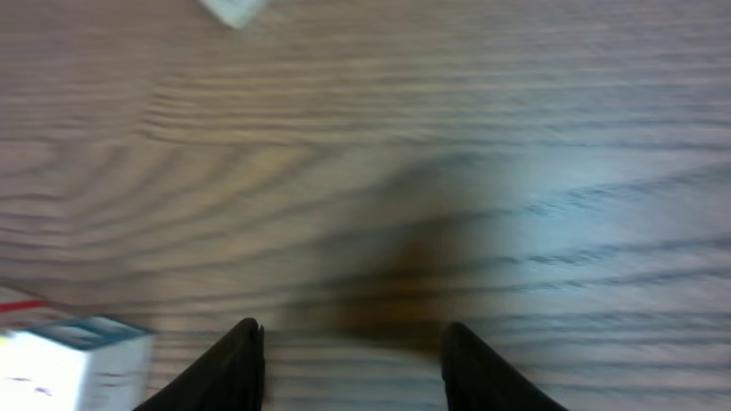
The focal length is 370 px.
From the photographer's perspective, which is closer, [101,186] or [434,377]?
[434,377]

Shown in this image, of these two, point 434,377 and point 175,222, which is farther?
point 175,222

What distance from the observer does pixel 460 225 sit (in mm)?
119

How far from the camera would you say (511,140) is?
0.388ft

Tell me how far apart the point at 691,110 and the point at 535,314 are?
7.5 centimetres

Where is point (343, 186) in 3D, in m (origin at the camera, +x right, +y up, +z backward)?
(-0.007, 0.006, -0.131)

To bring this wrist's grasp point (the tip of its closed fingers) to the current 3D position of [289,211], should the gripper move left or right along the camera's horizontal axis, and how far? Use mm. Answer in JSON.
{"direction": "left", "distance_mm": 26}

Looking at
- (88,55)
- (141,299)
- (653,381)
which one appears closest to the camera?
(653,381)

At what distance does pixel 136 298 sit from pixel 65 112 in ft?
0.31

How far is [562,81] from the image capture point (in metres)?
0.12

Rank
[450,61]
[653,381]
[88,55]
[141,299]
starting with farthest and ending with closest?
[88,55], [141,299], [450,61], [653,381]

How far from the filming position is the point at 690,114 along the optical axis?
0.11m

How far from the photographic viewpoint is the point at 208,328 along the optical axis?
5.43 inches

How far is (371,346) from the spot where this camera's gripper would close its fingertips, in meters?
0.03

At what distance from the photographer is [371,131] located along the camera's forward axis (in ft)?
0.43

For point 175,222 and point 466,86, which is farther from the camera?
point 175,222

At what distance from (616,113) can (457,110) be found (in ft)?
0.15

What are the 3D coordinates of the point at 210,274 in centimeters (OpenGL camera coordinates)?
(-5.8, -2.7, -14.0)

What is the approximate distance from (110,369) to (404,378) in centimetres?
9.9

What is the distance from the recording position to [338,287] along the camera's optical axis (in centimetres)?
12.7

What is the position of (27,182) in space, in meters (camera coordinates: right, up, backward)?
(-0.155, 0.010, -0.170)

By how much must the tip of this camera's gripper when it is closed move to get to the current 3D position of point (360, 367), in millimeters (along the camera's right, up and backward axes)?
(0, -19, -27)

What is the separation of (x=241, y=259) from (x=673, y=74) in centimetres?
15.2

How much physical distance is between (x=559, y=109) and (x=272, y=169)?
0.327 feet

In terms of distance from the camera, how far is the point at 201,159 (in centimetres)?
14.7

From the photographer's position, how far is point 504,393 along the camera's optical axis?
60mm

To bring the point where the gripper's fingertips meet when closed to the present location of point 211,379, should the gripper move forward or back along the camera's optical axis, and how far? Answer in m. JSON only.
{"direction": "back", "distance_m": 0.031}
